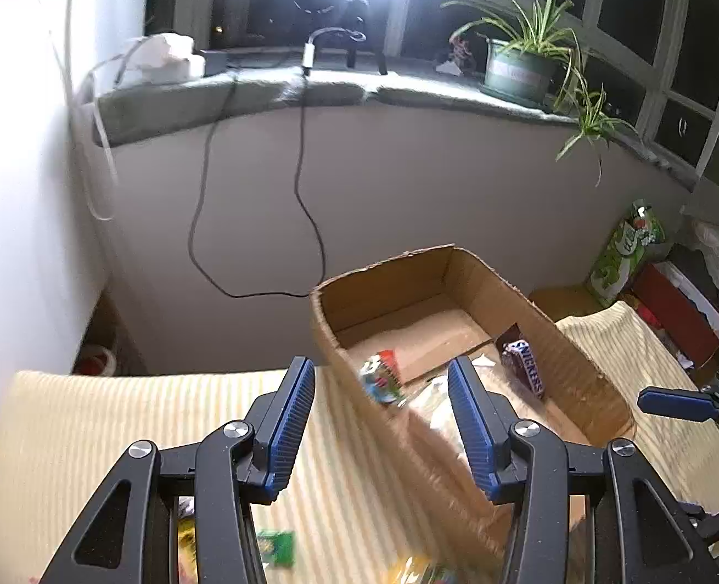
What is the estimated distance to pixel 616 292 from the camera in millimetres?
713

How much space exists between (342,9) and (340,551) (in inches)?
27.09

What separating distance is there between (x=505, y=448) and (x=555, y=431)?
0.233m

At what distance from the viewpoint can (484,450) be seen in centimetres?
7.3

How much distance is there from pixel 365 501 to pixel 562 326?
0.287 m

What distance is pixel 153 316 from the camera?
576 millimetres

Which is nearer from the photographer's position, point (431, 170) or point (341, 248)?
point (431, 170)

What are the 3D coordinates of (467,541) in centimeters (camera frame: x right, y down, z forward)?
(6.3, 15.5, 15.9)

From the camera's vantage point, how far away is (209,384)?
0.260m

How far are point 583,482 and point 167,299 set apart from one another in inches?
25.29

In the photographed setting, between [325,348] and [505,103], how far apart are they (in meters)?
0.502

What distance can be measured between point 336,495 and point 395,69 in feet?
2.983

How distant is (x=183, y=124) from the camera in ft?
1.247

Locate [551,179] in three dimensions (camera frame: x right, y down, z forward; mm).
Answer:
(378, -221, 562)

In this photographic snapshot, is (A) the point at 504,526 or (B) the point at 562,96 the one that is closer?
(A) the point at 504,526

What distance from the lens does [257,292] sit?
1.927 ft

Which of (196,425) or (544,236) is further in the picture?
(544,236)

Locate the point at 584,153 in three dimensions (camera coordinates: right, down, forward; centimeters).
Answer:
(45.3, -27.8, 52.9)

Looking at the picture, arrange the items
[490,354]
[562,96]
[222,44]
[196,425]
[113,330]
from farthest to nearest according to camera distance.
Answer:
[222,44] → [113,330] → [562,96] → [490,354] → [196,425]

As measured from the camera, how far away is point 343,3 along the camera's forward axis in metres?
0.414

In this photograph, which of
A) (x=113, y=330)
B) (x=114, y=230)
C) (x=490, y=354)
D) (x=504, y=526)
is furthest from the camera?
(x=113, y=330)

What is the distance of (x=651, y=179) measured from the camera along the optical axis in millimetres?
596

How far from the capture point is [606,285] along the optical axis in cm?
74.6
